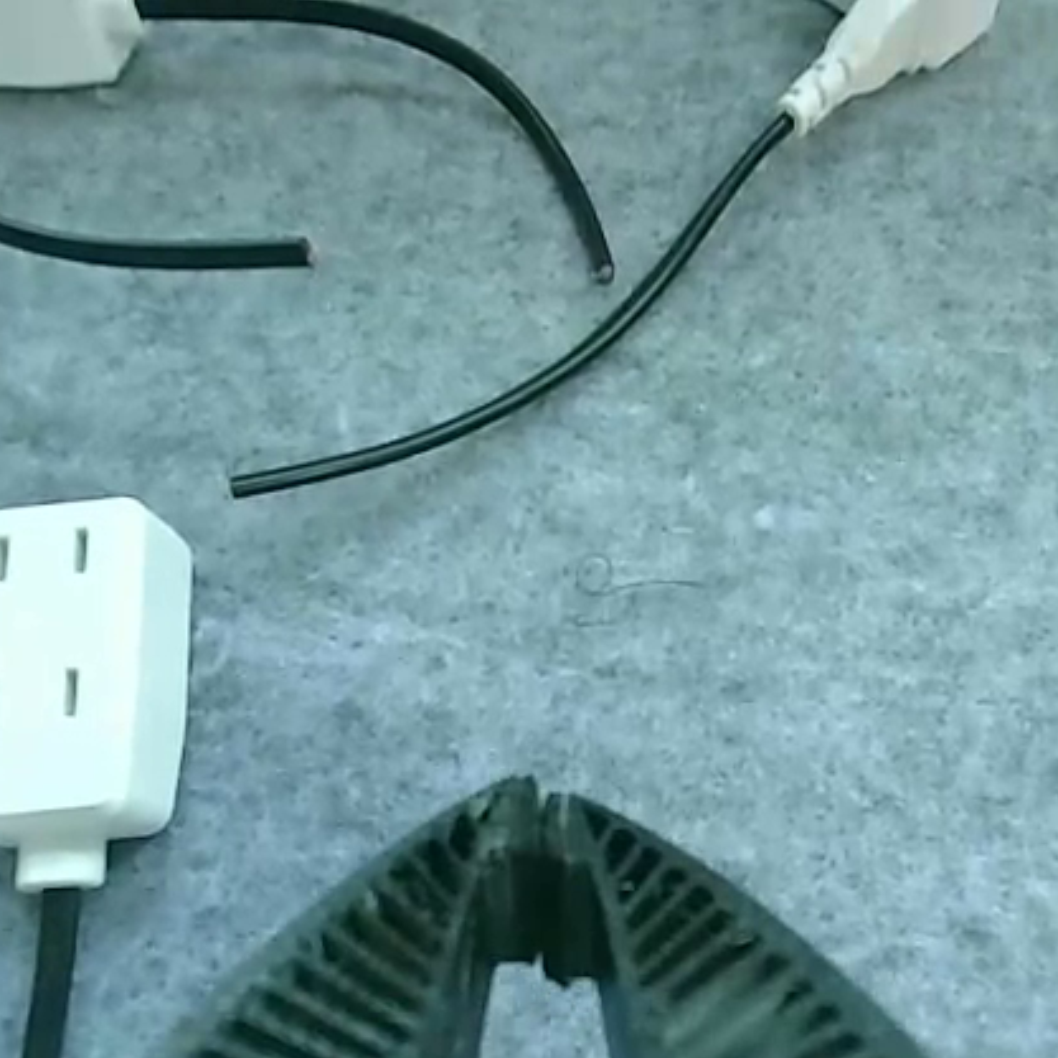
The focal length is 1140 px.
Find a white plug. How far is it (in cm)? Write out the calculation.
Location: (62, 709)
Opposite edges: (53, 885), (72, 503)
Apparent size = sqrt((72 - 53)^2 + (885 - 503)^2) = 382 px
Physical size ≈ 5.5 cm
Depth = focal length * physical size / apparent size = 1140 * 5.5 / 382 = 16.4 cm
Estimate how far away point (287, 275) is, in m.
0.22
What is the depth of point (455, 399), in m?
0.21
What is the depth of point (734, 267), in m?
0.22
